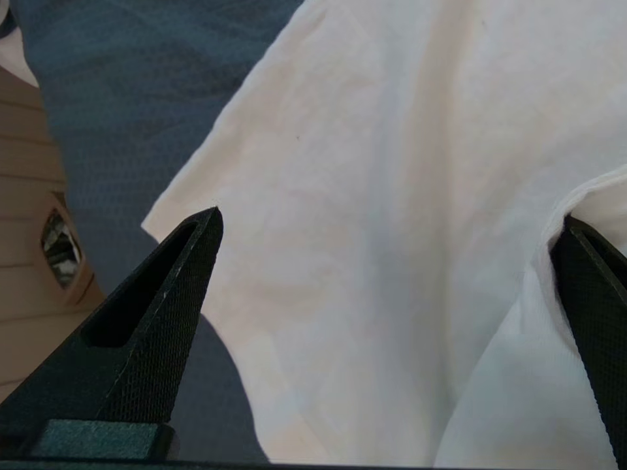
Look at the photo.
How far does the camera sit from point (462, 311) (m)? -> 0.138 metres
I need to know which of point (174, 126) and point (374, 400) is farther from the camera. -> Point (174, 126)
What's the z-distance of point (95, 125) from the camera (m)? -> 0.261 metres
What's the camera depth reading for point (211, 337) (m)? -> 0.210 metres
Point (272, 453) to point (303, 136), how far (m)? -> 0.132 metres
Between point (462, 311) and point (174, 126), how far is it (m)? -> 0.169 metres
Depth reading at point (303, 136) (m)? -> 0.176 metres
